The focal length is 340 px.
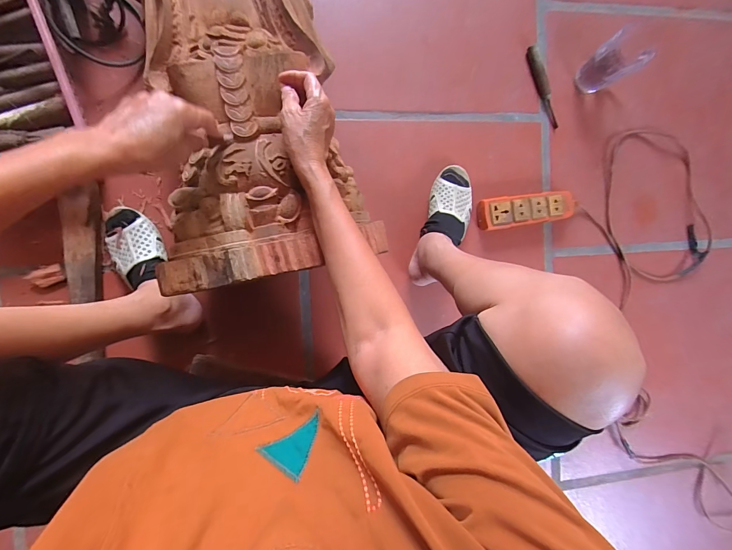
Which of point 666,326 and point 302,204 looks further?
point 666,326

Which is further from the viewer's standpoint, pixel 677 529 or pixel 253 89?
pixel 677 529

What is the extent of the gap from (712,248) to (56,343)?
1.19m

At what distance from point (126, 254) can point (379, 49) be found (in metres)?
0.61

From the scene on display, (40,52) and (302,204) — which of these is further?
(40,52)

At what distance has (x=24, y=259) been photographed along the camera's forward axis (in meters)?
0.59

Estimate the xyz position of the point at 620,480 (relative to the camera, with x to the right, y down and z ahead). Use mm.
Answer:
(574, 465, 764)

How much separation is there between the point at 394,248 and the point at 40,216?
635 millimetres

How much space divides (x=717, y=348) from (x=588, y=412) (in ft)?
2.86

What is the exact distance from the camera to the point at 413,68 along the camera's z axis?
2.237 ft

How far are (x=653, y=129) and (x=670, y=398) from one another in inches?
26.83

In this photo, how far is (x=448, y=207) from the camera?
2.085ft

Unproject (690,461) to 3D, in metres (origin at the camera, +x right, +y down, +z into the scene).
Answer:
(0.769, 0.443, 0.803)

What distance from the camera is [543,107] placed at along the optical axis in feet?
2.34

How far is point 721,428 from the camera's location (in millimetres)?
830

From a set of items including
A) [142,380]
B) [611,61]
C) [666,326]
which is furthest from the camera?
[666,326]

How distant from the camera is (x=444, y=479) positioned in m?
0.21

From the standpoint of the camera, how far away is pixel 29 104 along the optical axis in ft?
1.71

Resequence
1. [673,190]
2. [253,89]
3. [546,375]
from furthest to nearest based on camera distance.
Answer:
[673,190] → [253,89] → [546,375]

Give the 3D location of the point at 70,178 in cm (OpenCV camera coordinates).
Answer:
(-24.4, -8.0, 28.0)

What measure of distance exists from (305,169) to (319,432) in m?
0.28

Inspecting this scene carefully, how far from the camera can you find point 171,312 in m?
0.54

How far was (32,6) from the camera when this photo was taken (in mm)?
498
